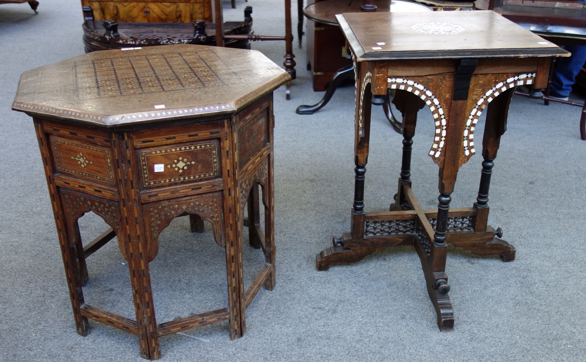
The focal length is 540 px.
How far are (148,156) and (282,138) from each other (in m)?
1.99

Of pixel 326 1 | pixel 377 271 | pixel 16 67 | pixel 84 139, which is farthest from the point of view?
pixel 16 67

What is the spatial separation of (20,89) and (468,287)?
5.82 ft

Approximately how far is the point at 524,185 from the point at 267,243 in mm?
1589

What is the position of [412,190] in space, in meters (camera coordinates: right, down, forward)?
(0.63, 0.05, 2.84)

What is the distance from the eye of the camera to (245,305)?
6.43 feet

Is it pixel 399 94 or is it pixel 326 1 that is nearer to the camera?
pixel 399 94

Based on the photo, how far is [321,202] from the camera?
2.75 m

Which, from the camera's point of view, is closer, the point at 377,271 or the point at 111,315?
the point at 111,315

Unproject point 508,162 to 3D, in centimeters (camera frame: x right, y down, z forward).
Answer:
(127, -11, 315)

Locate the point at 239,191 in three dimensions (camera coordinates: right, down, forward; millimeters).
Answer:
(-170, 34, 1723)

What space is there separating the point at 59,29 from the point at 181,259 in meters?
4.71

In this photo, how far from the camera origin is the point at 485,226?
7.60 ft

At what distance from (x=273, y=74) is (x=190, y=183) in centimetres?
48

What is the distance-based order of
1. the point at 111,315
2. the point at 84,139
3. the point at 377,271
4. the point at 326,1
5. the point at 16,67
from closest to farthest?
the point at 84,139 < the point at 111,315 < the point at 377,271 < the point at 326,1 < the point at 16,67

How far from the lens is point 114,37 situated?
3.69 metres

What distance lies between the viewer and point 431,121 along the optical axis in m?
3.75

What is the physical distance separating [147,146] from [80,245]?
810mm

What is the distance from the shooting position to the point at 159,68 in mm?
1868

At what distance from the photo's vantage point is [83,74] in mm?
1798

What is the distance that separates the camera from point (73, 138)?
156cm

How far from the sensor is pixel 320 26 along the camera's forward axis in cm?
400

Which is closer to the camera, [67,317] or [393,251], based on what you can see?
[67,317]
